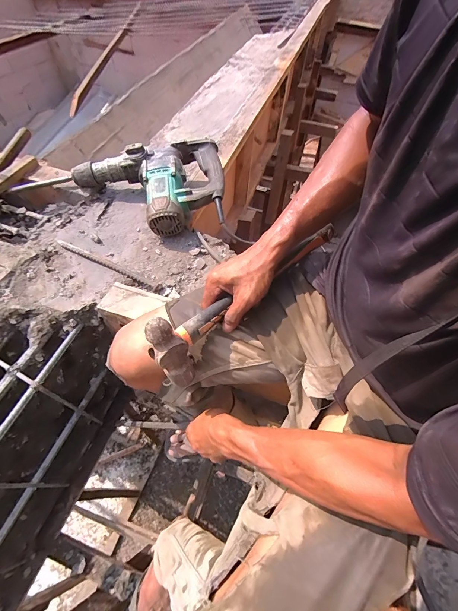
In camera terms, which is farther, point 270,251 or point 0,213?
point 0,213

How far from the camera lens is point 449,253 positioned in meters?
0.204

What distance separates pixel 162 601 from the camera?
584 mm

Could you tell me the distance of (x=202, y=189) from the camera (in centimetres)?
65.1

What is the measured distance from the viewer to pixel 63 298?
0.572m

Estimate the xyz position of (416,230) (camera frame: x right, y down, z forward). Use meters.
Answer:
(0.145, -0.058, 0.225)

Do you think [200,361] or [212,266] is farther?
[212,266]

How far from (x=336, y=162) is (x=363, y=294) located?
0.680 ft

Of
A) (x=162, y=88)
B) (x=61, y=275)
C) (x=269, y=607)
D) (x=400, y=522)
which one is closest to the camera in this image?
(x=400, y=522)

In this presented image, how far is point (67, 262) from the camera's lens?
62.4cm

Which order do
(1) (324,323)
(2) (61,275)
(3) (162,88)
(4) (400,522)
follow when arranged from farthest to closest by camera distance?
(3) (162,88), (2) (61,275), (1) (324,323), (4) (400,522)

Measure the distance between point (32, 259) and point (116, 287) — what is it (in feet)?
0.658

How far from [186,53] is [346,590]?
1.934 meters

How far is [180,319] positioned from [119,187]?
0.518m

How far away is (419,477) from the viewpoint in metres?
0.226

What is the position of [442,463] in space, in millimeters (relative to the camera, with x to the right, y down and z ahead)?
(154, 113, 208)

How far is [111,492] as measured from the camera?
2238mm

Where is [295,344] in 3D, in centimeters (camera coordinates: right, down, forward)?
(9.8, 5.8, 43.0)

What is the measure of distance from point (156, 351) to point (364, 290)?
0.252 meters

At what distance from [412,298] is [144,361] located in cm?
34.7

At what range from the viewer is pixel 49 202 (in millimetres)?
784

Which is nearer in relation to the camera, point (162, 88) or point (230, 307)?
point (230, 307)

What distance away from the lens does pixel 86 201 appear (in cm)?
74.0
